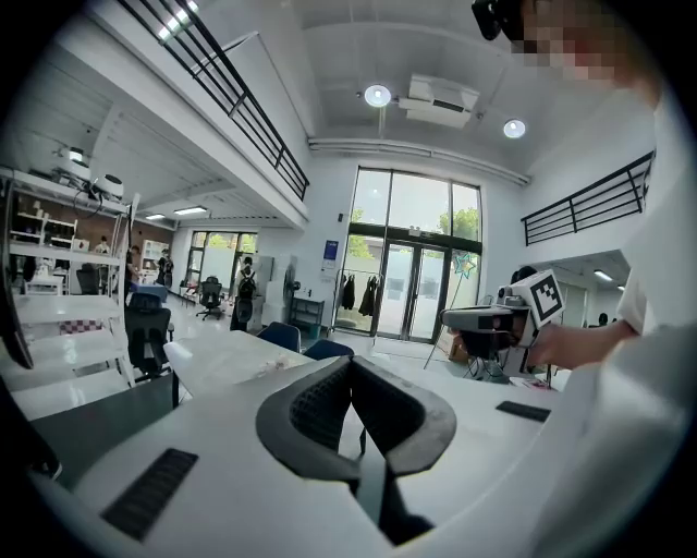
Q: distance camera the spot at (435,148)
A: 354.0 centimetres
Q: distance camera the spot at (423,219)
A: 419.1 centimetres
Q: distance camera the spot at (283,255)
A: 390.9 centimetres
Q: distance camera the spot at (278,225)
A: 426.4 centimetres
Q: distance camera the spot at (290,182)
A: 346.9 centimetres
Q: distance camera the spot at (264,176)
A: 221.7 centimetres
